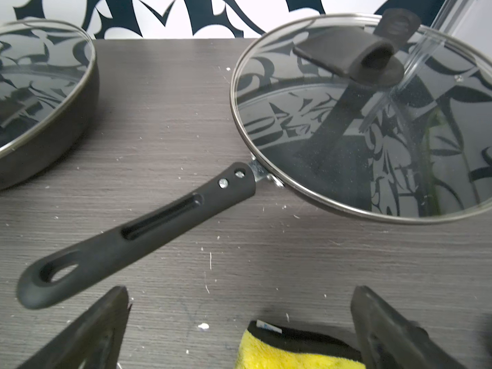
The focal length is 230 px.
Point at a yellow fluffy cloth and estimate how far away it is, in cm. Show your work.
Position in the image: (290, 348)
Endpoints: (240, 344), (347, 344)
Apparent size = 347 − 240 = 107 px
Physical size ≈ 9.0 cm
Distance from the camera = focal length × physical size / apparent size = 230 × 9.0 / 107 = 19.3 cm
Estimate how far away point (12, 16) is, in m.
0.519
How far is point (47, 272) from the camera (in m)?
0.131
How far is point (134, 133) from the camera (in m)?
0.361
